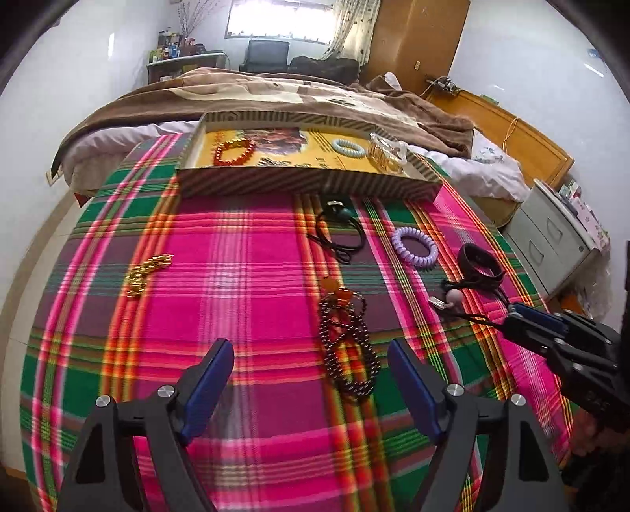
Operator: I need the depth offset of pixel <338, 93> relative to pixel <343, 253>, please. [m]
Robot: Along the optical axis, pixel <338, 93> is offset behind pixel <343, 253> by 0.908 m.
Operator: How far away does pixel <499, 258> sit from the point where this was shot, in m?
Robot: Seen from the camera, pixel <499, 258> lies at a depth of 0.260 m.
Operator: Please tell me whether pixel <267, 121> or pixel <387, 237> is farther from the camera.
Robot: Of pixel <267, 121> and pixel <387, 237>, the one with the larger depth is pixel <267, 121>.
Operator: Estimate the distance between the camera and pixel <123, 237>. [m]
Robot: Pixel <123, 237> appears at a camera distance of 0.170 m.
Operator: Give the depth of pixel <293, 74> relative to the camera. [m]
Robot: From where the picture was taken, pixel <293, 74> is about 1.334 m away.
